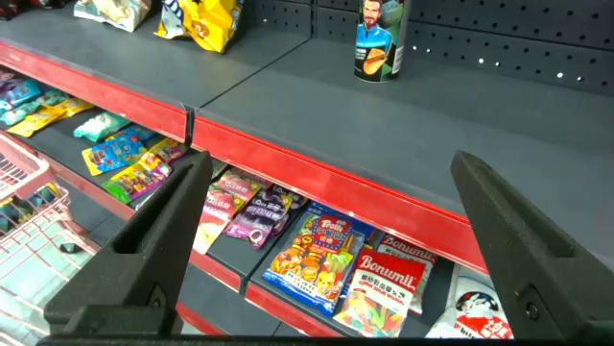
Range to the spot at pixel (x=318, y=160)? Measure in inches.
12.4

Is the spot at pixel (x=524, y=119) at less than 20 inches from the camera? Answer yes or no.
yes

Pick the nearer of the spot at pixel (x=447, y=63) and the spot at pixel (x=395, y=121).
spot at pixel (x=395, y=121)

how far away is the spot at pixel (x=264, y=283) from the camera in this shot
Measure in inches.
25.8

